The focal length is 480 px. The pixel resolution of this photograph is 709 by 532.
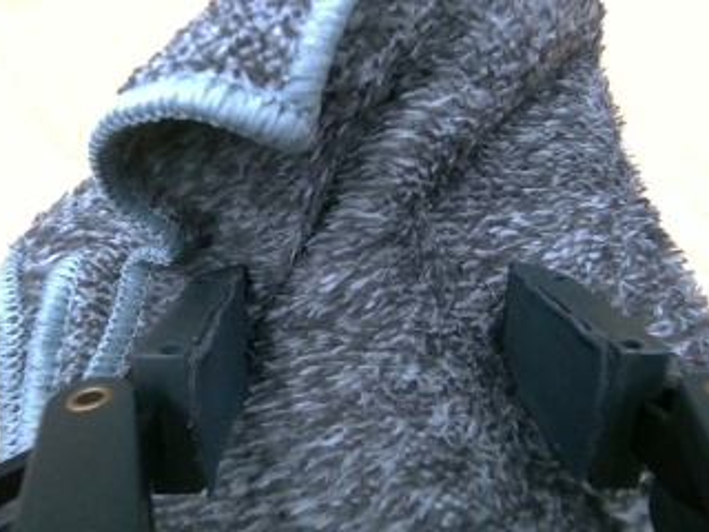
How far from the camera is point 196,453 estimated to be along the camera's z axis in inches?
2.53

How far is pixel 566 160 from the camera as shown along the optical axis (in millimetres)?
111

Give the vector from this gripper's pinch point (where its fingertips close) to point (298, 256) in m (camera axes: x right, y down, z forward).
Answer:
(-0.015, -0.008, -0.020)

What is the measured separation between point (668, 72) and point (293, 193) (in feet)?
0.45

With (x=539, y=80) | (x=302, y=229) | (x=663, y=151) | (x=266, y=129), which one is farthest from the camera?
(x=663, y=151)

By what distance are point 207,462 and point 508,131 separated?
0.303 ft

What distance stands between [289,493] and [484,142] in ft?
0.27

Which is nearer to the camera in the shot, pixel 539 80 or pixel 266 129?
pixel 266 129

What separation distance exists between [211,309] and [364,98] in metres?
0.05

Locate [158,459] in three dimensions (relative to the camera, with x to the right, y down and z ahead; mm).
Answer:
(-26, 26, 63)

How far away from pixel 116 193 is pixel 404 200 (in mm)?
52

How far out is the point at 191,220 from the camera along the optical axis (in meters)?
0.09

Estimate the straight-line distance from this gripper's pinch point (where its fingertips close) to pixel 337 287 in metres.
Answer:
0.02

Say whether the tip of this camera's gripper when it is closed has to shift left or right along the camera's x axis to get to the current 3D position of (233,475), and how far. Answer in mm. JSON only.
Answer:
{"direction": "left", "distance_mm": 25}

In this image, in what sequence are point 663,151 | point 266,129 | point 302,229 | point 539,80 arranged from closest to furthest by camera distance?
1. point 266,129
2. point 302,229
3. point 539,80
4. point 663,151

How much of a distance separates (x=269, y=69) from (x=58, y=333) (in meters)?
0.06

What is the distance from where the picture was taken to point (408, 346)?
9.1 cm

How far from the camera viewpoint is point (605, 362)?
67 mm

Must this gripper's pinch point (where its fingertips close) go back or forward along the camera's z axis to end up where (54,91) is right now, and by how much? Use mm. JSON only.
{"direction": "forward", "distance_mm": 31}

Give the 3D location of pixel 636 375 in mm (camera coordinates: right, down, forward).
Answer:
(37, 15, 65)

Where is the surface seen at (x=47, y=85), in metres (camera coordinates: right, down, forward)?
(-0.095, -0.056, 0.144)

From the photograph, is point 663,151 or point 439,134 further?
point 663,151

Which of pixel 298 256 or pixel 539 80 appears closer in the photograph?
pixel 298 256

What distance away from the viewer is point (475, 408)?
0.290ft

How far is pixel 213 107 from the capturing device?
68mm

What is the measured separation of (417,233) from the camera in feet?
0.32

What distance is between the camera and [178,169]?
8.2 centimetres
